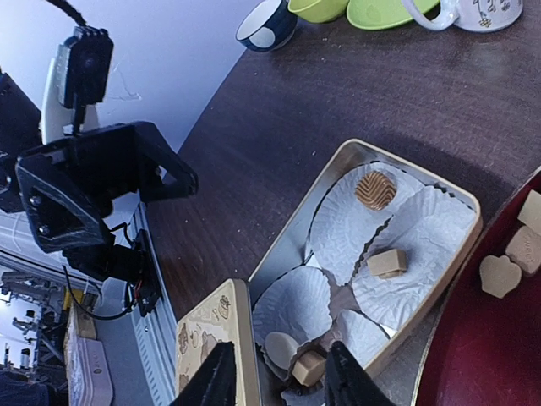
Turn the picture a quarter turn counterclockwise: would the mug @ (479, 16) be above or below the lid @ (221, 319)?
above
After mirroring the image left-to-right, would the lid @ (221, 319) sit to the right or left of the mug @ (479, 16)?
right
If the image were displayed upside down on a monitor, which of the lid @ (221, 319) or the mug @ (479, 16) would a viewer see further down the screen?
the mug
